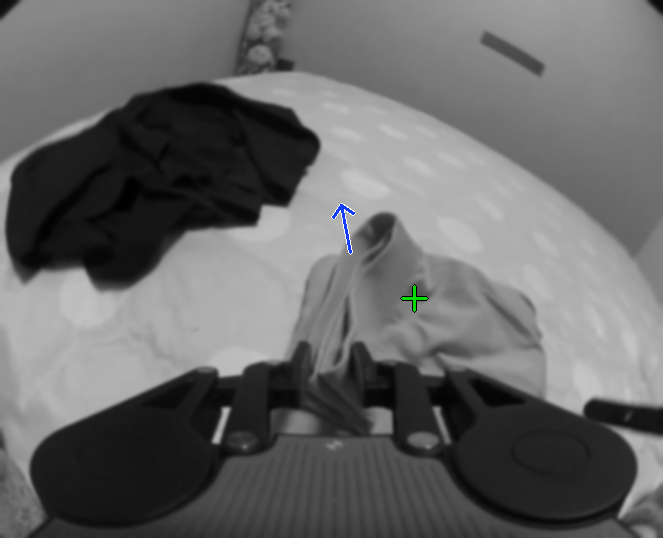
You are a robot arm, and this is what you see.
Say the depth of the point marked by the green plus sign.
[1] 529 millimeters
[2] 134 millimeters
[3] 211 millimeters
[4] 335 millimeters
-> 3
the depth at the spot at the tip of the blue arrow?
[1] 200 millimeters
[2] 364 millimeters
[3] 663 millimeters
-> 2
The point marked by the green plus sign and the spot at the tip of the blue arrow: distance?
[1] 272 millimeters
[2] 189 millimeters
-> 2
